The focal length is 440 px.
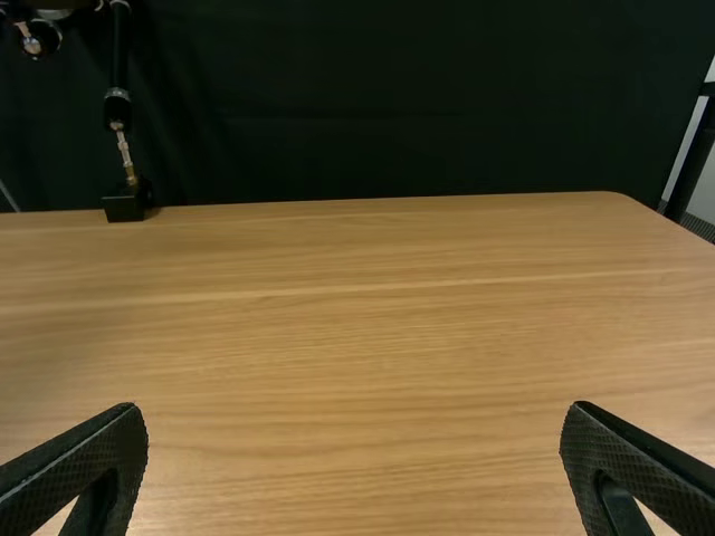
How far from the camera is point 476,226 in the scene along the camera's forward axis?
1.796 feet

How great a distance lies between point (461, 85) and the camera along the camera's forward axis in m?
0.652

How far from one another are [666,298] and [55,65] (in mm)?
791

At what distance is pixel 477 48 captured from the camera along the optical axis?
62.9cm

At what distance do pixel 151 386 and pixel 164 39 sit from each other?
0.497 m

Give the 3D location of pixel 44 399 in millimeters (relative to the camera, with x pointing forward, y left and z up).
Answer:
(302, 216, -91)

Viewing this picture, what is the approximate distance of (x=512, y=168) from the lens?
2.386 feet

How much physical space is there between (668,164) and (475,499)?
2.542 ft

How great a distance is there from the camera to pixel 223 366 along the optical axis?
13.03 inches

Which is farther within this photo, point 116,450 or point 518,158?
point 518,158

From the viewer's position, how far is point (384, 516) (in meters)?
0.231

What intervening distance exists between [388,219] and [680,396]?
35.6cm

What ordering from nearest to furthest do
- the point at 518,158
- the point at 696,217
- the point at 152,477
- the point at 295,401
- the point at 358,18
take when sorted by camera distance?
the point at 152,477
the point at 295,401
the point at 358,18
the point at 518,158
the point at 696,217

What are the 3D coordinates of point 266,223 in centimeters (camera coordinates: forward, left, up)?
(55.3, 10.7, 5.9)

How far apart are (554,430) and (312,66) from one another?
0.556 metres

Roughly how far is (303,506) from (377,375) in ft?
0.363

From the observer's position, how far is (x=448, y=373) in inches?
12.79

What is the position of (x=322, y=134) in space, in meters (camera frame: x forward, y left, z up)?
(0.669, 0.043, 0.209)

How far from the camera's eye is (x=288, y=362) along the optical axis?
33.5 cm

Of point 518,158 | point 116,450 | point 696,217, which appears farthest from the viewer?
point 696,217

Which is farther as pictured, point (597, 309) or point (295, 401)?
point (597, 309)

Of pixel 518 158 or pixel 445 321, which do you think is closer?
pixel 445 321

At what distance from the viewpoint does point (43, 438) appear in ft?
0.900
